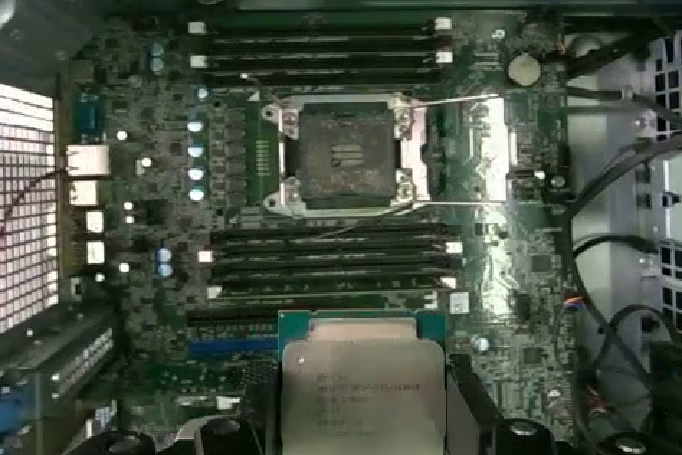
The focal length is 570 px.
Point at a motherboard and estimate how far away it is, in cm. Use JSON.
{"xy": [328, 160], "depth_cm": 35.3}
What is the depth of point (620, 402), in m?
0.361
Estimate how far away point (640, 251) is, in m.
0.374
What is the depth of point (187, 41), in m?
0.348
